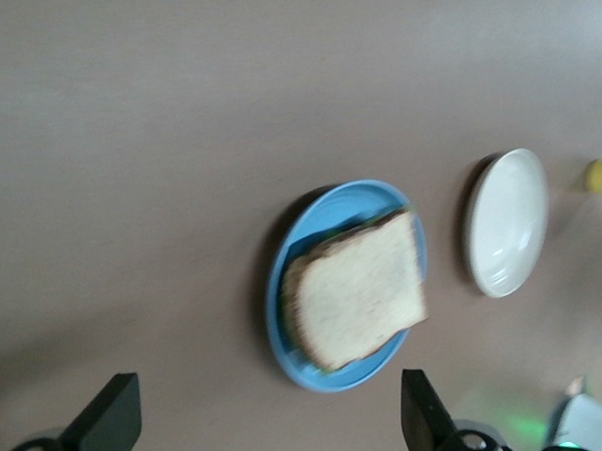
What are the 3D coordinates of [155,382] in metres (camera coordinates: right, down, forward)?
(-0.108, 0.116, 0.330)

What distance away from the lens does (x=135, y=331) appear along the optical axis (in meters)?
0.315

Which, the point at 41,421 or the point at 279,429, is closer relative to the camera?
the point at 41,421

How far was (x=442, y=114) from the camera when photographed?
1.666ft

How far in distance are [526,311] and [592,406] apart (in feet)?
1.120

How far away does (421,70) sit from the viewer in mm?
472

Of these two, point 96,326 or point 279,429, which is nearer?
point 96,326

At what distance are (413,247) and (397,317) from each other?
67mm

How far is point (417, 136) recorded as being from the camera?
484 mm

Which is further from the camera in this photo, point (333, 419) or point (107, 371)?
point (333, 419)

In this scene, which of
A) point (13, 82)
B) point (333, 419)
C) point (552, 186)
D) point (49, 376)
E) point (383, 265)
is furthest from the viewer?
point (552, 186)

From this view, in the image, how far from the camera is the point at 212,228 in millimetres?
342

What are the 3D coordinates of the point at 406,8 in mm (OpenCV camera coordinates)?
(108, -222, 444)

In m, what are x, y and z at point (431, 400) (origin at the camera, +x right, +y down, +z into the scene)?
(0.037, 0.050, 0.127)

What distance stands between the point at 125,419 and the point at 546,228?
2.463 ft

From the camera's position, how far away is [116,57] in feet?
0.924

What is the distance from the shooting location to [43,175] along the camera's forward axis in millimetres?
265

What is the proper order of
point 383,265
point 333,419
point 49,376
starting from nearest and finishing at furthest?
point 49,376 < point 383,265 < point 333,419

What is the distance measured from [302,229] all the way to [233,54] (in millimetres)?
155

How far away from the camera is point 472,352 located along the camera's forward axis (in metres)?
0.627

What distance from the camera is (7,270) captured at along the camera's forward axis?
0.260 meters

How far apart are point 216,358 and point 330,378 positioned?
11.9cm

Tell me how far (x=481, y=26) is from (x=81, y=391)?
1.853 feet
